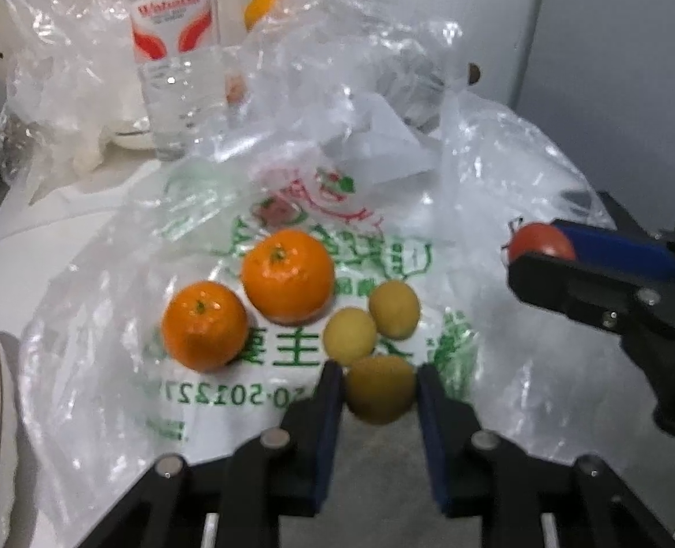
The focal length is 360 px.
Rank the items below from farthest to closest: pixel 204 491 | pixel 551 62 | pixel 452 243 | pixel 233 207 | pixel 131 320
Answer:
pixel 551 62
pixel 452 243
pixel 233 207
pixel 131 320
pixel 204 491

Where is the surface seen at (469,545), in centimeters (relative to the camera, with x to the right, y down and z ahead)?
(4.8, 10.5, 10.0)

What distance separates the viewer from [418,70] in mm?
180

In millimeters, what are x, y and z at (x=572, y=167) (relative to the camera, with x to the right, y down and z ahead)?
(151, -72, 187)

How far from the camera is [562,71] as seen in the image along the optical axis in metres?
0.381

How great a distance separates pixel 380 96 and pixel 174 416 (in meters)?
0.202

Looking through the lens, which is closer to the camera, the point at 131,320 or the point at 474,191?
the point at 131,320

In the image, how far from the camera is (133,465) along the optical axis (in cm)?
10.7

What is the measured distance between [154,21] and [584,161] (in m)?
0.549

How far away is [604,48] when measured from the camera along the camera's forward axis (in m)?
0.299

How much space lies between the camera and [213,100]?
0.717 ft

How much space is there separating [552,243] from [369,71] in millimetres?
141

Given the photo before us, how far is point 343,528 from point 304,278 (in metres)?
0.106

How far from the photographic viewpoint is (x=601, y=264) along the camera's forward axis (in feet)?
0.351

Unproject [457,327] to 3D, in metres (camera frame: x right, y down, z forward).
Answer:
(0.058, 0.026, 0.165)

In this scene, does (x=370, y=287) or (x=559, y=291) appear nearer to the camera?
(x=559, y=291)

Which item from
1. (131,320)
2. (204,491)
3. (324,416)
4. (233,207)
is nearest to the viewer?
(204,491)

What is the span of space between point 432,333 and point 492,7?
28.68 inches

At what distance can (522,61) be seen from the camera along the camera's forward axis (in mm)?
641

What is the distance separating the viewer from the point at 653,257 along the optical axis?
8.9 cm

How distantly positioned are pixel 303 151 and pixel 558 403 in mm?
172

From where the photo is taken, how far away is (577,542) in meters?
0.043

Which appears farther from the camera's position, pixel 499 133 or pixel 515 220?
pixel 499 133
